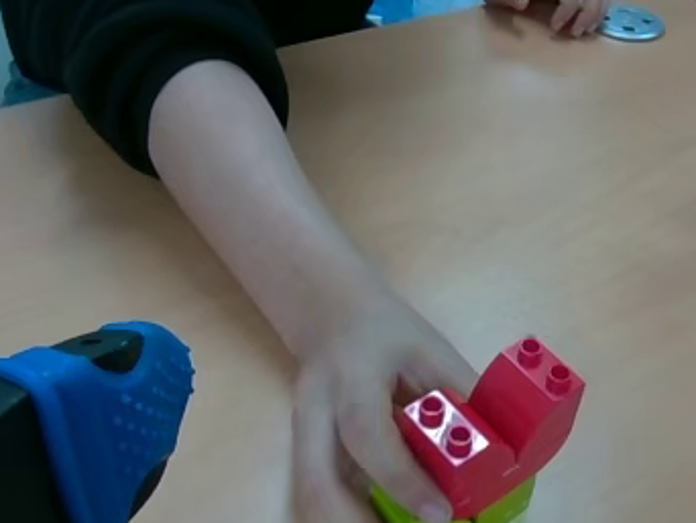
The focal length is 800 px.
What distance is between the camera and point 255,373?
0.411m

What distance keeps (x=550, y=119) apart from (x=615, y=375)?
0.264 metres

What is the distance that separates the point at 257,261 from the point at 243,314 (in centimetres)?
4.4

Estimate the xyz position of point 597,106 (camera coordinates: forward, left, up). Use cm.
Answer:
(63.3, -20.0, 12.4)

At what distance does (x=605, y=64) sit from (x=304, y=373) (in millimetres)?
472

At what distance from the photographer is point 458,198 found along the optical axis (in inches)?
20.52

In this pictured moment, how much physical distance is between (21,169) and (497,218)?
0.304 meters

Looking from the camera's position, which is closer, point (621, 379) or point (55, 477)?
point (55, 477)

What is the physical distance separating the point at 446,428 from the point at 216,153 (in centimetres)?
22.2

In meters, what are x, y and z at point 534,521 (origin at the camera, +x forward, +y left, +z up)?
(0.346, -0.083, -0.117)

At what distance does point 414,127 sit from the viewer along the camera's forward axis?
1.930 ft

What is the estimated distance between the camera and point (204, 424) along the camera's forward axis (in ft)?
1.274

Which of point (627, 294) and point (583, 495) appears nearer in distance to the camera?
point (583, 495)

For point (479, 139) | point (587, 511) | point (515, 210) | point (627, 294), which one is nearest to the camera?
point (587, 511)

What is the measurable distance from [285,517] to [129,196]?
25.2 centimetres

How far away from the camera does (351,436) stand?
0.308 metres

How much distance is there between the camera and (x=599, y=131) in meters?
0.602

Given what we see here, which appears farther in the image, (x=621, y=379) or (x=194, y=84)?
(x=194, y=84)

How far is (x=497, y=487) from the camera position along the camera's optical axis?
290mm

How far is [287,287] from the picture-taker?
39.6 centimetres

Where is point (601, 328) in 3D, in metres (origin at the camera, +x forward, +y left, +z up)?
(0.433, -0.141, -0.037)

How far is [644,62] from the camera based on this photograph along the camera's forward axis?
70.9cm

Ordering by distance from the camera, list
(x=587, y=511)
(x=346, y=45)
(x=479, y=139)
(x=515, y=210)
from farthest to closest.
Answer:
1. (x=346, y=45)
2. (x=479, y=139)
3. (x=515, y=210)
4. (x=587, y=511)
